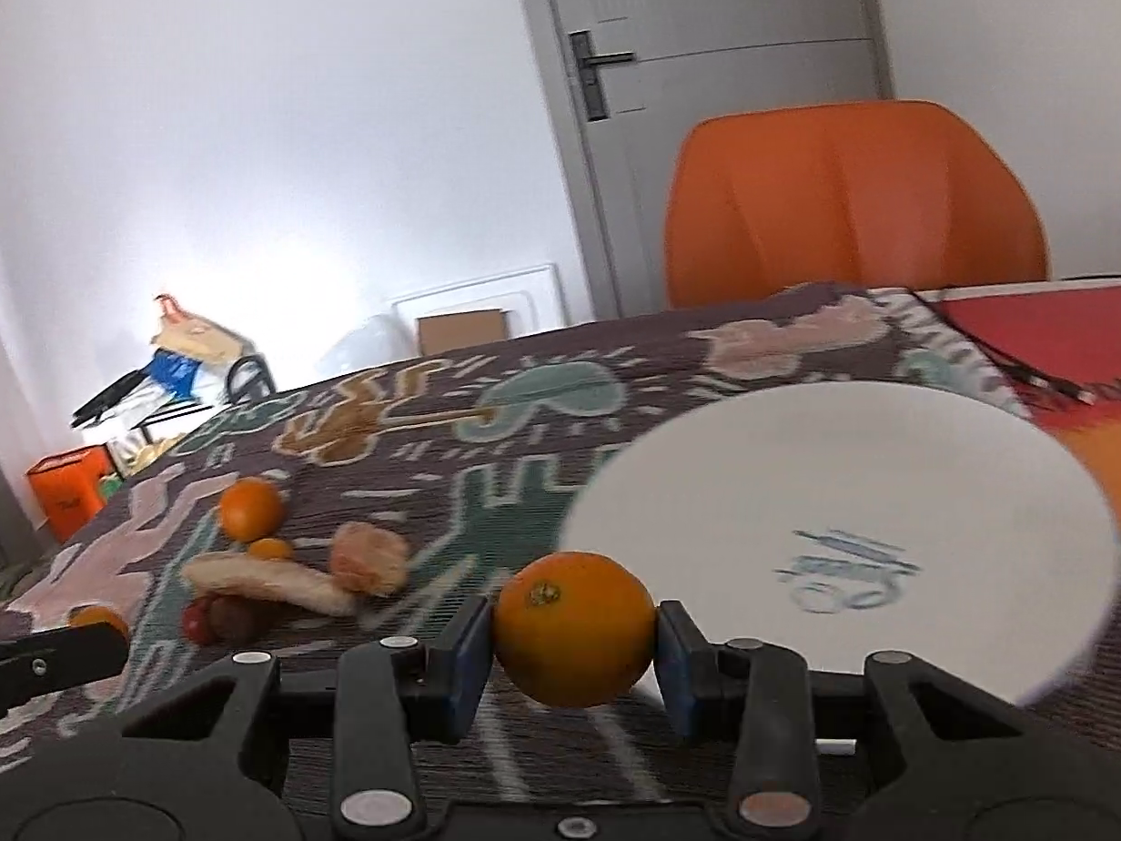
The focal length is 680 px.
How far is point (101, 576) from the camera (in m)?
0.371
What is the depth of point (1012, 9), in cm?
80.6
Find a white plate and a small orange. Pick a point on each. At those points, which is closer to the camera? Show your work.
White plate: pixel (839, 524), depth ≈ 27.0 cm
Small orange: pixel (570, 623), depth ≈ 12.1 cm
Compare the depths: 12.1 < 27.0
Answer: small orange
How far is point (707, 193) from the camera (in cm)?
72.9
